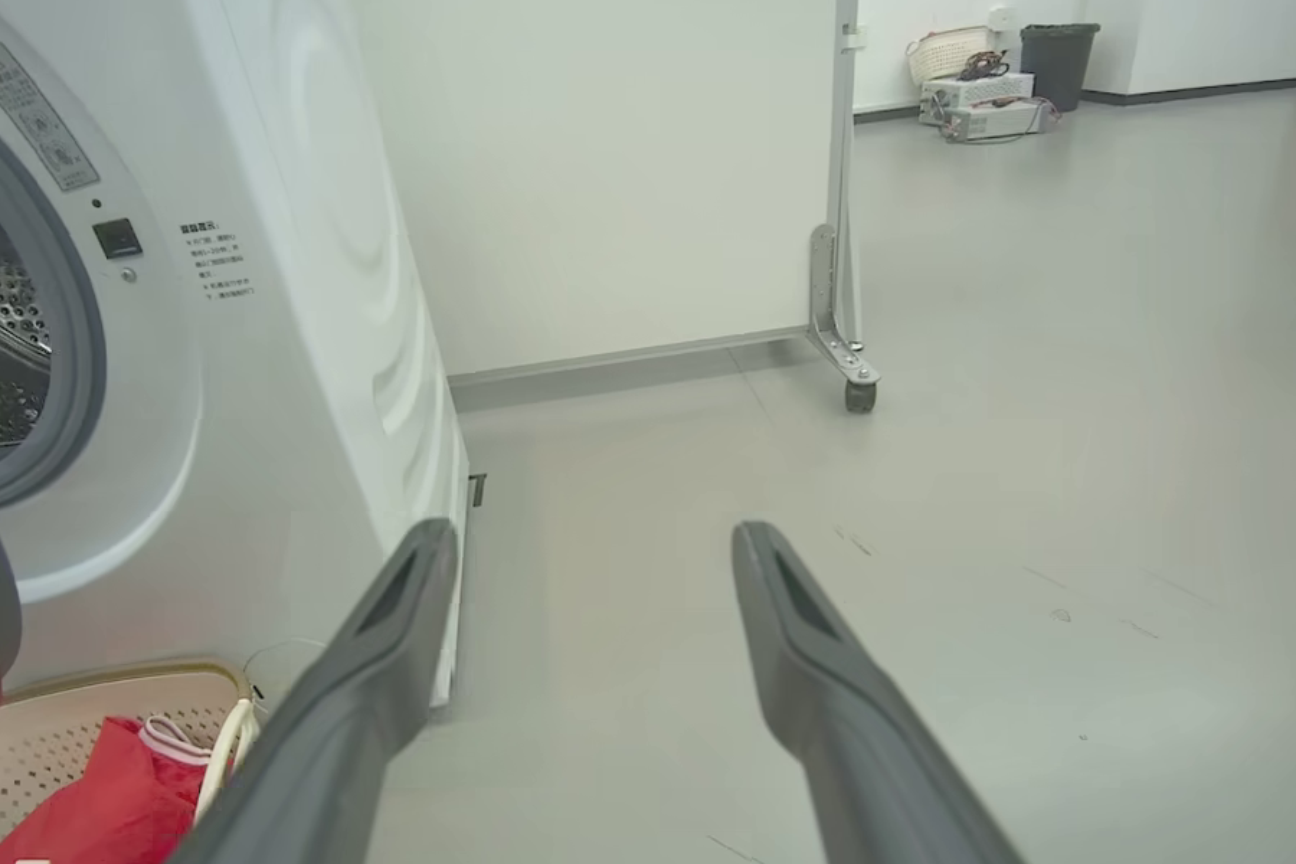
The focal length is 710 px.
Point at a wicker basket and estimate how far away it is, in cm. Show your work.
Location: (942, 49)
Opposite edges: (909, 63), (989, 41)
Size in pixels = √((989 − 909)² + (63 − 41)²) = 83 px
True size ≈ 34.8 cm
Distance = focal length × true size / size in pixels = 710 × 34.8 / 83 = 297.7 cm
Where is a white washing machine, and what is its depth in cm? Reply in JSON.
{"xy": [20, 183], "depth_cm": 40.4}
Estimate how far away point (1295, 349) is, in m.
0.989
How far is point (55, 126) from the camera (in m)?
0.391
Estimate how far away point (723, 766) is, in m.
0.610
